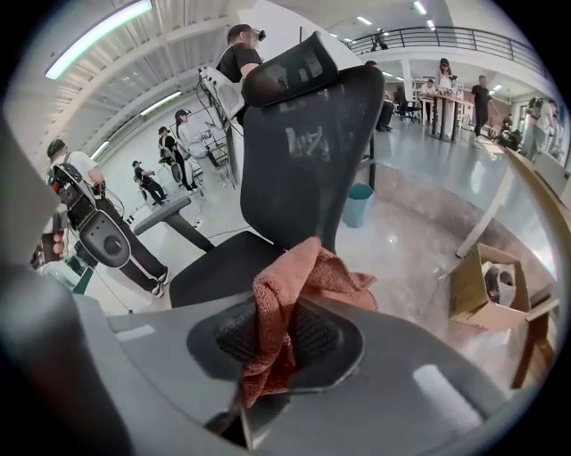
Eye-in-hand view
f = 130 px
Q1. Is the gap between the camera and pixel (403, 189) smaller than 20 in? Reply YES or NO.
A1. NO

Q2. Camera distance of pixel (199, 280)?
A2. 18.5 in

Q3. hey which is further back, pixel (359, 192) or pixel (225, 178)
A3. pixel (225, 178)

